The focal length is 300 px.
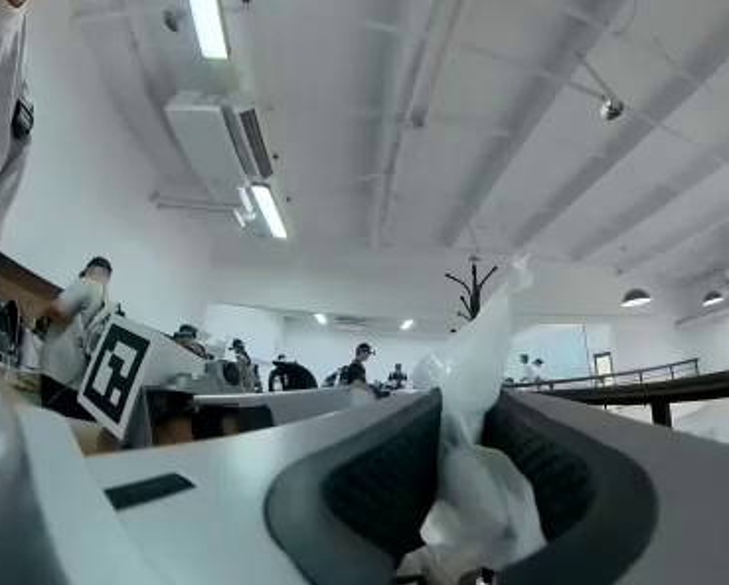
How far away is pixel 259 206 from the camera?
4.33m

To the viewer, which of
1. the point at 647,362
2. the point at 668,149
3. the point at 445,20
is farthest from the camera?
the point at 647,362

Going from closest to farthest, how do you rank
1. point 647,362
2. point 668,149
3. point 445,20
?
point 445,20, point 668,149, point 647,362

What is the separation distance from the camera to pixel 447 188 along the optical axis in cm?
462.1

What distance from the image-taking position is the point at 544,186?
414.2 centimetres

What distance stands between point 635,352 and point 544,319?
2.37 meters

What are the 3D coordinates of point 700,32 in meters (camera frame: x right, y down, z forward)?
(3.345, -2.774, 1.087)

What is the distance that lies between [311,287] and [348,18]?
4754mm

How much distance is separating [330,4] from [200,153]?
7.475 feet

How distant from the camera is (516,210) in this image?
4852 mm

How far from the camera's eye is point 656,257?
4.54m

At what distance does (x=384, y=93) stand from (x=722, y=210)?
678.5cm

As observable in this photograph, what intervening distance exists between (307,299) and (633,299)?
21.629 ft

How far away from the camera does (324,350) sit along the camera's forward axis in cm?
644.1

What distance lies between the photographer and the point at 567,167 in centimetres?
362.5

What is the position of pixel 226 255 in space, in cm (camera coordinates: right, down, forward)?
(-294.2, -70.1, 646.7)

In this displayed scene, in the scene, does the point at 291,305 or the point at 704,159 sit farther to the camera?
the point at 291,305

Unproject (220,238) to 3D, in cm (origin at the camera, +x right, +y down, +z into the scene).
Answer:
(-314.8, -108.0, 654.5)

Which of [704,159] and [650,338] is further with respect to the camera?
[650,338]

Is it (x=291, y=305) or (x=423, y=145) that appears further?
(x=291, y=305)

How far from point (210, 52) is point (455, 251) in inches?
210.33

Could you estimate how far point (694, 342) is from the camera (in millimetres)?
4375

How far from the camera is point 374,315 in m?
6.07
